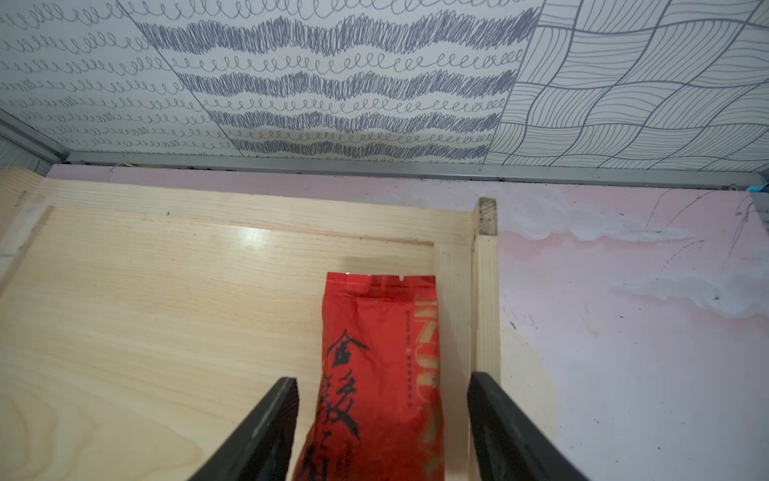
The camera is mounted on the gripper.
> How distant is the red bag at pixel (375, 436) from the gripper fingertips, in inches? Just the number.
0.6
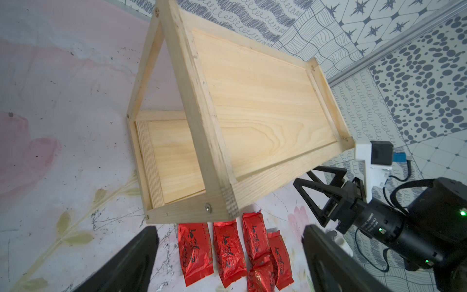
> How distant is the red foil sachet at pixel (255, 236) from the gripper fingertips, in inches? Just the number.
11.9
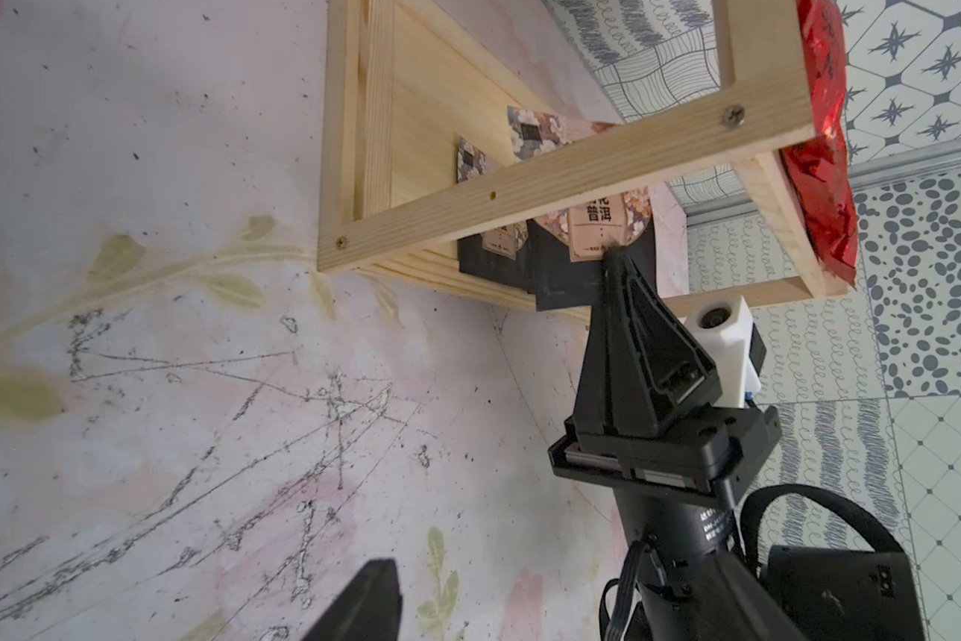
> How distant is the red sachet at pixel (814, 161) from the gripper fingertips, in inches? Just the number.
9.4
